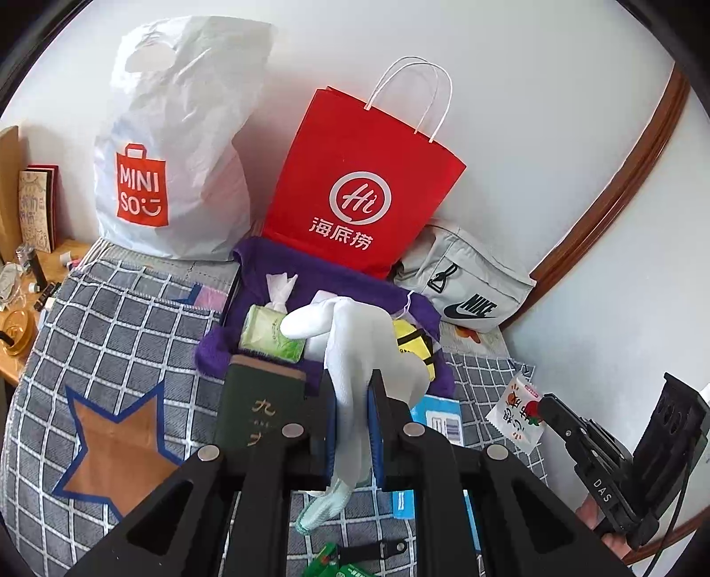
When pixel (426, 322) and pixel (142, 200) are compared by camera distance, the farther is pixel (426, 322).
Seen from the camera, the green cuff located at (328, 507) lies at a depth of 0.099 metres.
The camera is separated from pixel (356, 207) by 0.368 metres.
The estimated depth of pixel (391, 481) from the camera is 0.063 metres.
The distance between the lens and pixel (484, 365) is 0.533 metres.
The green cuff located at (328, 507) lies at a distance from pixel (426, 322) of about 0.403 metres.
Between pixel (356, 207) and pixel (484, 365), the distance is 0.420 metres.
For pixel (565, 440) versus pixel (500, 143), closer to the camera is pixel (565, 440).
